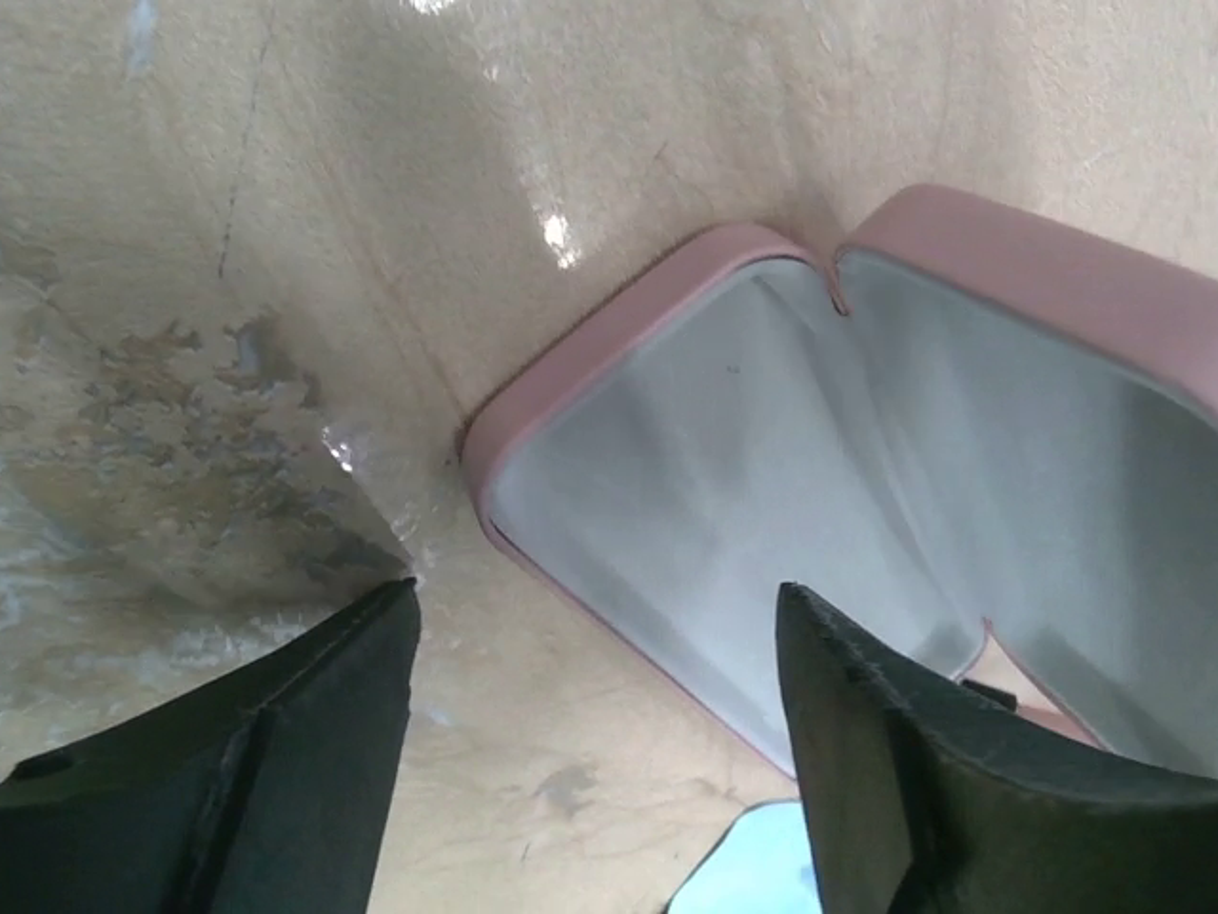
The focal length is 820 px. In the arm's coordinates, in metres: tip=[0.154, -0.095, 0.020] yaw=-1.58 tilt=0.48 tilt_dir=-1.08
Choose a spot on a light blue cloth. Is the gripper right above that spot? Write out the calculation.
Light blue cloth: pixel (752, 876)
Going straight down, the gripper lands at: (564, 547)
Gap right in the picture ~ 0.061 m
Gap up in the picture ~ -0.172 m
Picture right, in the arm's axes = (cos(yaw), sin(yaw)) = (cos(-1.58), sin(-1.58)) = (-0.009, -1.000)
Picture up, in the arm's axes = (-sin(yaw), cos(yaw)) = (1.000, -0.009)
Move = gap right * picture right + gap up * picture up = 0.061 * (-0.009, -1.000) + (-0.172) * (1.000, -0.009) = (-0.173, -0.059) m
Goal = tip + move = (0.154, -0.095) + (-0.173, -0.059) = (-0.019, -0.154) m
Distance to move = sqrt((-0.173)**2 + (-0.059)**2) = 0.183 m
Lined up (within 0.02 m)? 0.183 >= 0.02, so no
